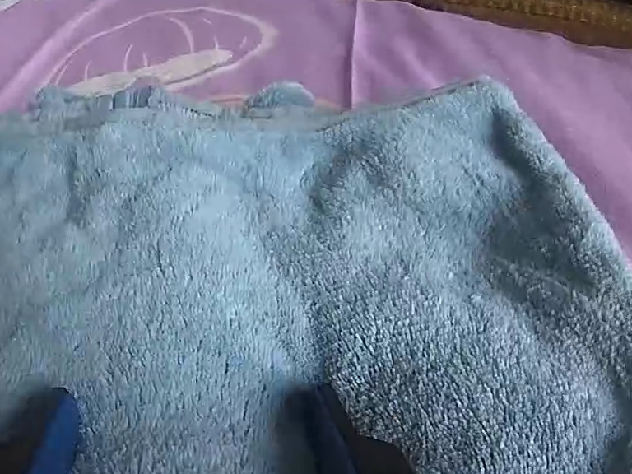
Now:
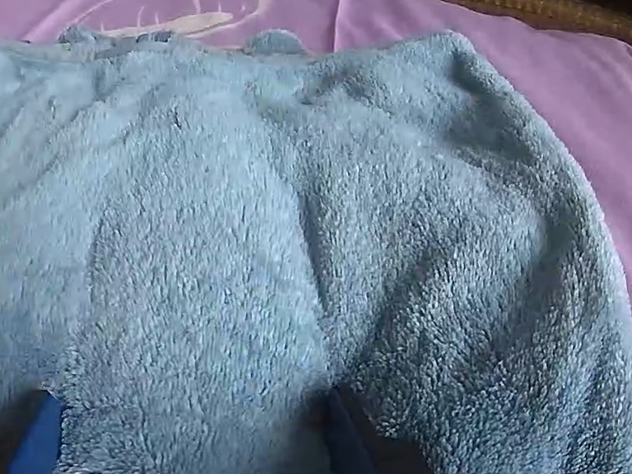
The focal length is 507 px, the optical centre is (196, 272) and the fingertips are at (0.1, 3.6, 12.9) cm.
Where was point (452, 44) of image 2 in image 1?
[491, 99]
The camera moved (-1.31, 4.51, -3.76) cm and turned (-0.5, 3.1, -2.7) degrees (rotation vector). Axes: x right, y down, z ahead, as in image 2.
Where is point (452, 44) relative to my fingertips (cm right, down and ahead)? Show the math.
In image 1: (491, 99)
Lens distortion: too large to triangulate
Depth by eye: about 19.4 cm
Right of the camera: about 11.7 cm
Down from the camera: about -10.4 cm
Offset = (right, down, depth) - fingertips = (11.7, -10.4, 19.4) - (0.1, 3.6, 12.9) = (11.6, -14.0, 6.5) cm
Between the fingers? no
